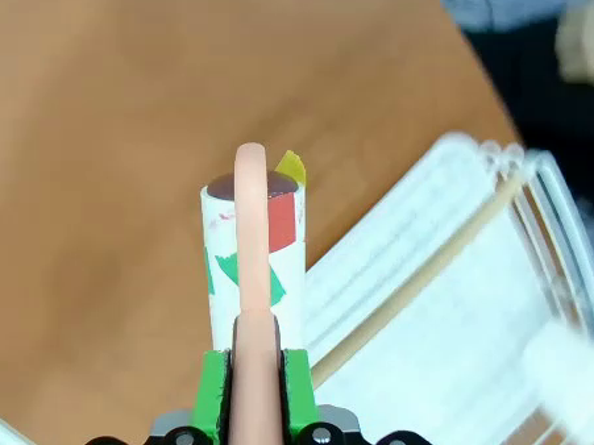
- How far are the roller at [250, 238] and point [75, 0] from each other in cm?
- The distance is about 29.2 cm.
- Estimate how far from the lens the roller at [250, 238] is. In cm, please.
- I'd estimate 15.1 cm.
- Range to the table at [67, 192] in cm?
- Approximately 35.5 cm.
- How far from the camera would you say point [91, 103] is in cm?
- The depth is 34.5 cm.
